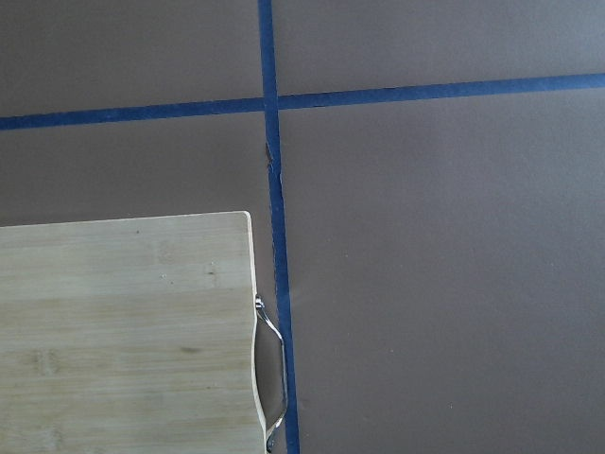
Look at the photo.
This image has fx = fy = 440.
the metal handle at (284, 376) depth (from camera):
0.335 meters
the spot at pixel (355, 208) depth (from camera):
0.331 meters
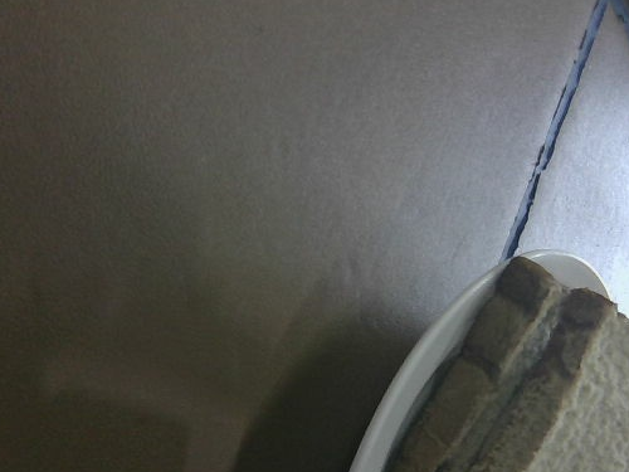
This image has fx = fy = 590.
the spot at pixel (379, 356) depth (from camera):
0.211 meters
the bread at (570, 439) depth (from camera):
0.185 meters
